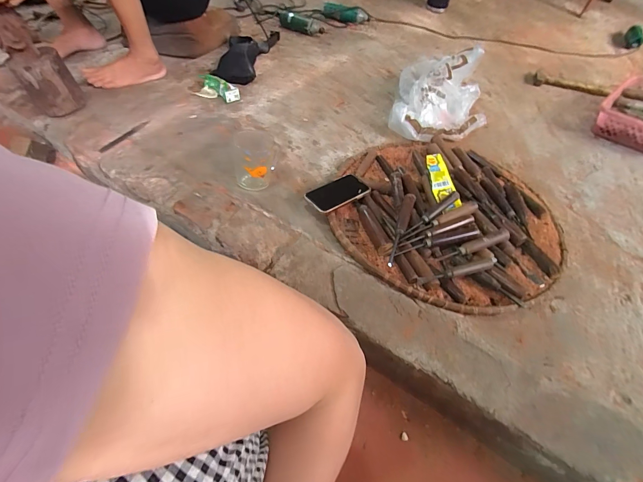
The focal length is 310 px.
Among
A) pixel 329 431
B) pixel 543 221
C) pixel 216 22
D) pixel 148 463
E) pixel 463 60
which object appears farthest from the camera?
pixel 216 22

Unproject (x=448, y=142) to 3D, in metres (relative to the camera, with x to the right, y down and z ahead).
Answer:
(0.368, -0.285, 0.892)

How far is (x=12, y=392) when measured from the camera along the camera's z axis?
0.081 m

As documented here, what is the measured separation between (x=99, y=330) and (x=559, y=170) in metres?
1.071

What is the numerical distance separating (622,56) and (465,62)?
1063mm

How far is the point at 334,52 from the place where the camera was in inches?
47.69

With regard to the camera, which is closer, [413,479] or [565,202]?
[413,479]

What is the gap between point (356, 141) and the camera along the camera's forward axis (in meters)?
0.873

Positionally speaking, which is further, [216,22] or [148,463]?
[216,22]

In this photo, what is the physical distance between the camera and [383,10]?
1.500 meters

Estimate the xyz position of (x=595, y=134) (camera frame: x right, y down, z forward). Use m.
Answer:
(0.856, -0.332, 0.962)

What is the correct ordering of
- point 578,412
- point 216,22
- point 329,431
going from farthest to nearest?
1. point 216,22
2. point 578,412
3. point 329,431

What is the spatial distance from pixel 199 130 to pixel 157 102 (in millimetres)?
209

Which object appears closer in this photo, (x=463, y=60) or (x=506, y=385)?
(x=506, y=385)

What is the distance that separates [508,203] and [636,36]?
144.4cm

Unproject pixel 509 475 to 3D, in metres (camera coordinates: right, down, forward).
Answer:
(0.287, 0.356, 0.467)

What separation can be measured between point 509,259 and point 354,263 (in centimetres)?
31.6

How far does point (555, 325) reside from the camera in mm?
560

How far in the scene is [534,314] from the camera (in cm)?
56.8

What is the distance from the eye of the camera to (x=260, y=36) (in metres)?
1.254

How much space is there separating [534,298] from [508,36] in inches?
54.68

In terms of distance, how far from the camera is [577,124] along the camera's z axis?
3.306 ft

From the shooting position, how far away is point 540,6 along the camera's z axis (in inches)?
65.17
